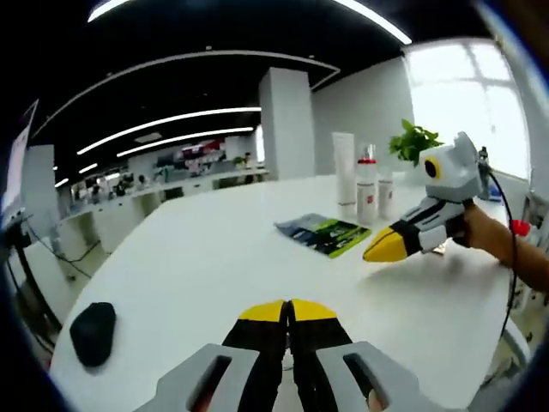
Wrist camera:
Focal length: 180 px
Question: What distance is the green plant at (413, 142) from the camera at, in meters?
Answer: 0.75 meters

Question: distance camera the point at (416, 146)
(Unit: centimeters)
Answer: 74 centimeters

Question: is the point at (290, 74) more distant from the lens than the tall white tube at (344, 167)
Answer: yes

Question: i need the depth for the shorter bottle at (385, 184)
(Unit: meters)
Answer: 0.34 meters

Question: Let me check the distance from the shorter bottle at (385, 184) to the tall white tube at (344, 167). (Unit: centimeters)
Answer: 10 centimeters

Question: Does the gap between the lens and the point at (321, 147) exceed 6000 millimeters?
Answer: no

